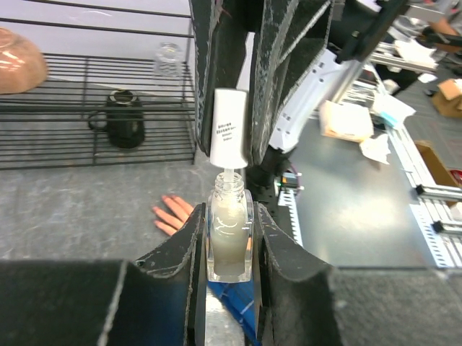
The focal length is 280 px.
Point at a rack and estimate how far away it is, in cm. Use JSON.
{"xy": [45, 131], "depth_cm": 61.9}
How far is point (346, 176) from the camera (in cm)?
75.7
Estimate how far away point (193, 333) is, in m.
0.085
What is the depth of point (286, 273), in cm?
7.3
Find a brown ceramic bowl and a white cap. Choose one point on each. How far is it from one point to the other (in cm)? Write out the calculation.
Brown ceramic bowl: pixel (23, 64), depth ~ 47.1 cm
White cap: pixel (229, 104), depth ~ 10.7 cm
Offset across the image ~ 38.8 cm
Depth offset = 47.1 - 10.7 = 36.4 cm
Total distance = sqrt(offset across the image**2 + depth offset**2) = sqrt(38.8**2 + 36.4**2) = 53.2 cm
